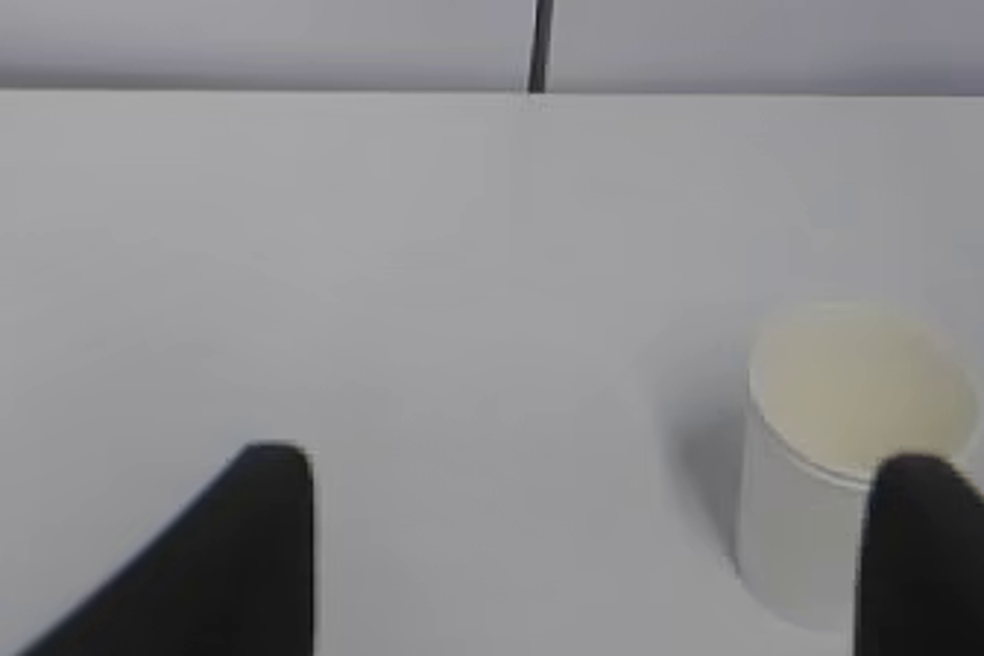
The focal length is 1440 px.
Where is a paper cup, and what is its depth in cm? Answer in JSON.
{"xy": [853, 385], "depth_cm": 47.5}
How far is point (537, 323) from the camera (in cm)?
56.7
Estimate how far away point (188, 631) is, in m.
0.088
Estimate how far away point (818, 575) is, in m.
0.442
